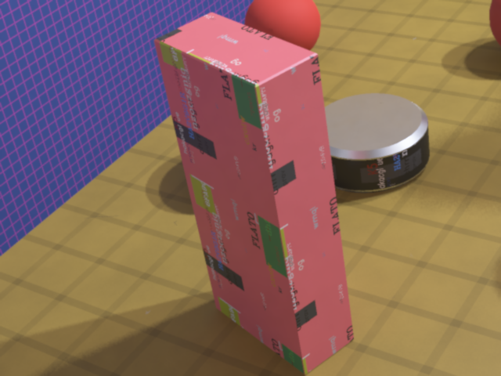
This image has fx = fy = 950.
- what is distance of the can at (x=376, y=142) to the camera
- 643 mm.
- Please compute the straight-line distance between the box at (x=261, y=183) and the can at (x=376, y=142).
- 202 mm.
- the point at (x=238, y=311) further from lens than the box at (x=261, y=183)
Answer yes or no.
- Yes.
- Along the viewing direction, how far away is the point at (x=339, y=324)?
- 528 mm.
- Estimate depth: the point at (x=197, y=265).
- 621 mm.
